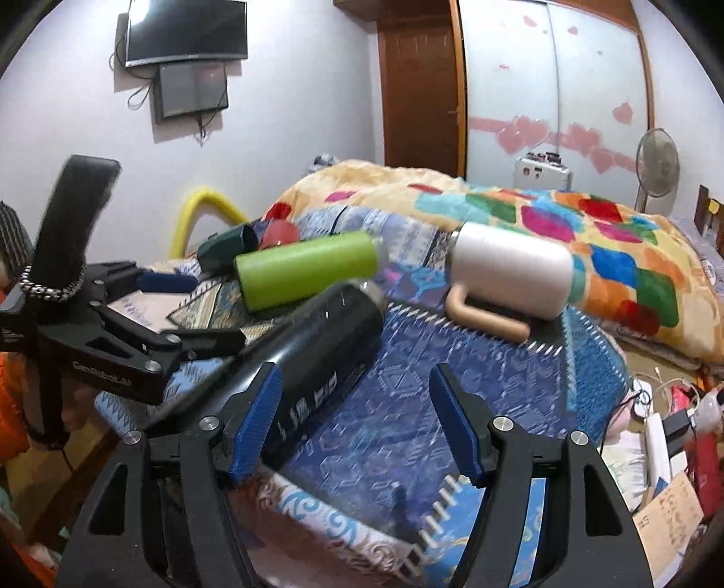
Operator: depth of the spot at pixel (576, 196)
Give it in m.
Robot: 0.75 metres.
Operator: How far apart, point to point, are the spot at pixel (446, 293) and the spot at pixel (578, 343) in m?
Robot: 0.20 metres.
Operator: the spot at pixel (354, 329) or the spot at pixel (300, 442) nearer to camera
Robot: The spot at pixel (300, 442).
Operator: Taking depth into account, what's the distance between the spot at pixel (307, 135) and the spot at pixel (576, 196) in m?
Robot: 1.77 metres.
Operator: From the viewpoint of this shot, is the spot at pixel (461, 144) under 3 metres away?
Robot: Yes.
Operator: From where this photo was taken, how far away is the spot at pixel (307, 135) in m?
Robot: 1.79 metres.
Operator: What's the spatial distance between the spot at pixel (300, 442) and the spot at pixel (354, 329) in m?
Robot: 0.09 metres.
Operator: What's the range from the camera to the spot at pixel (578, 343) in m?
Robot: 0.27 metres.
